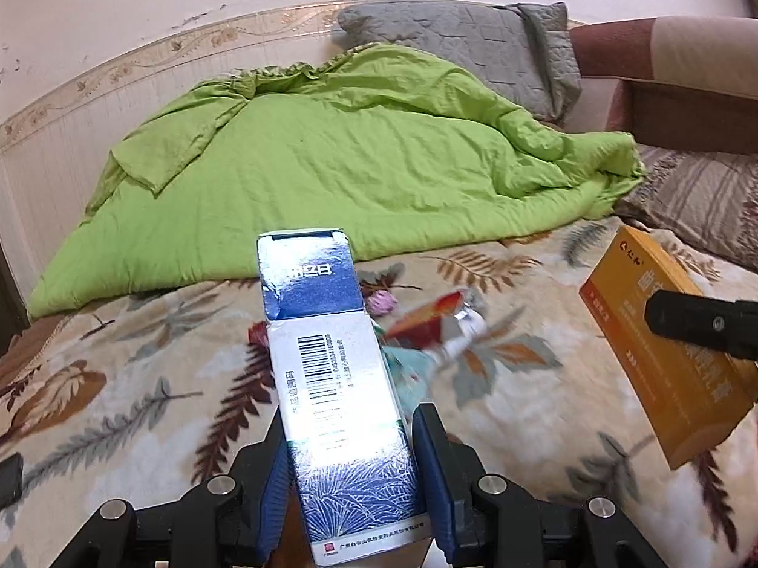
[request] how wide the blue-and-white box @ x=354, y=467 is? Give it in metres. A rough figure will do. Number only.
[reply] 0.03
